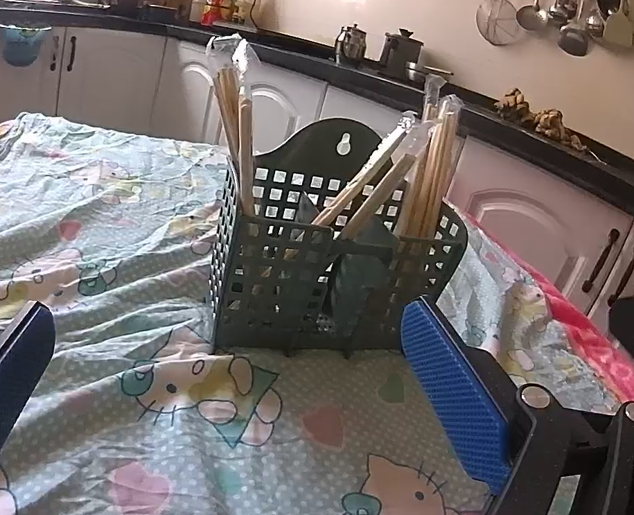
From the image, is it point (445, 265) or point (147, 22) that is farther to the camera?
point (147, 22)

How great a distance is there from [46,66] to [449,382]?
1.531 meters

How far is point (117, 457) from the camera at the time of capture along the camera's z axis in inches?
7.57

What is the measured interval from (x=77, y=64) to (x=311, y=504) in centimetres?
151.7

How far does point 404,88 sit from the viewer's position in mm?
854

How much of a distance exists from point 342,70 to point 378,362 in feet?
2.632

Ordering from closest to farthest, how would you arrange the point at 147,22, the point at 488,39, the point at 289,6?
the point at 488,39, the point at 147,22, the point at 289,6

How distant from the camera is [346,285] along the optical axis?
29.9 cm

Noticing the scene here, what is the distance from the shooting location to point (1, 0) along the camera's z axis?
3.357 feet

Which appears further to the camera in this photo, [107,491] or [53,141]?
[53,141]

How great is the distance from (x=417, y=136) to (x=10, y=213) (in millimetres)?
367

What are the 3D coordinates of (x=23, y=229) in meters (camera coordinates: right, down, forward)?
(-0.249, -0.018, 0.305)

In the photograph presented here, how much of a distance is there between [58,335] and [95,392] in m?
0.061

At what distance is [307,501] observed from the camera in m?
0.210

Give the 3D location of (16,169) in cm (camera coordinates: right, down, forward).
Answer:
(-35.4, -9.7, 41.0)

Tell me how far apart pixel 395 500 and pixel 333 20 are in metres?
1.734

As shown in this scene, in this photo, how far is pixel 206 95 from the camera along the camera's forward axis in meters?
1.327

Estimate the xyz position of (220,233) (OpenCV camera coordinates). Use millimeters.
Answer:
(-69, -17, 303)

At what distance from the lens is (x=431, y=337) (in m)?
0.106

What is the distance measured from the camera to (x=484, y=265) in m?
0.560

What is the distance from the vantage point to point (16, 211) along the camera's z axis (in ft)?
1.116

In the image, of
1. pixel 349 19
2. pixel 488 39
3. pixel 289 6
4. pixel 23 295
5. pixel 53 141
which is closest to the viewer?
pixel 23 295
